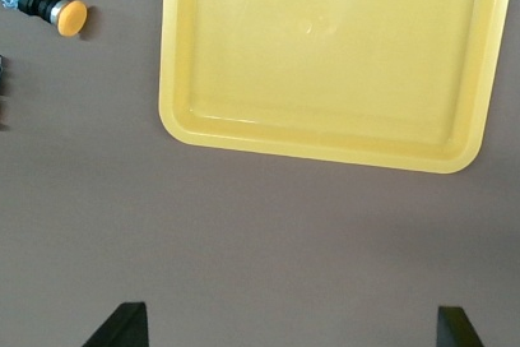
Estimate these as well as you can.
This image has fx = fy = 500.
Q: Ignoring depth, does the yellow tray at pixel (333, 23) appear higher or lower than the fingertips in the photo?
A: Higher
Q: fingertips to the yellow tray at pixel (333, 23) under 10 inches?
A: No
